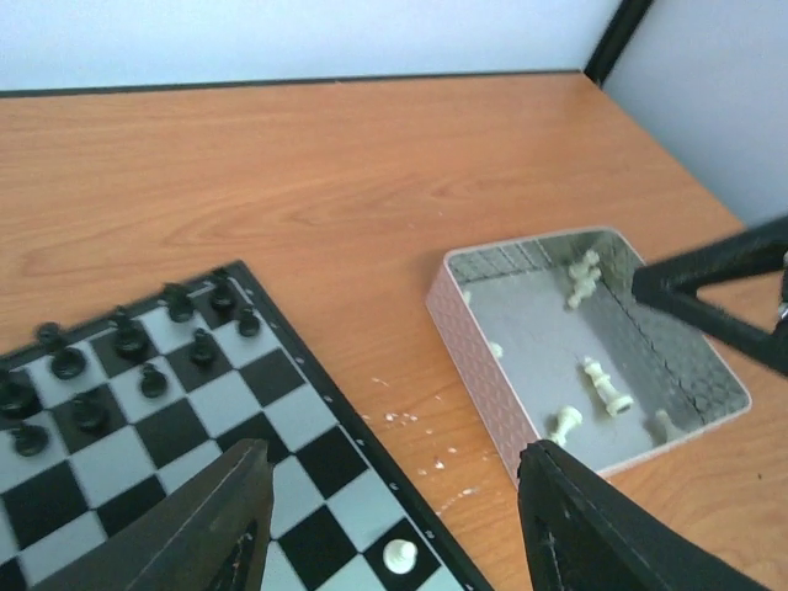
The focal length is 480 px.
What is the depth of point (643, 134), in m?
0.618
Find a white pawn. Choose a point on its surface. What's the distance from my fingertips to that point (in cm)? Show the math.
Where the fingertips would meet: pixel (396, 473), depth ≈ 9.5 cm
White pawn: pixel (397, 558), depth ≈ 24.3 cm
Forward = object depth - fingertip depth = 24.3 - 9.5 = 14.8 cm
Right of the fingertips ≈ 0.2 cm
Down from the fingertips ≈ 9.8 cm
Total distance = √(forward² + right² + down²) = √(14.8² + 0.2² + 9.8²) = 17.8 cm
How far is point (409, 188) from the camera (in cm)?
45.5
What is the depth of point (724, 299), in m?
0.455
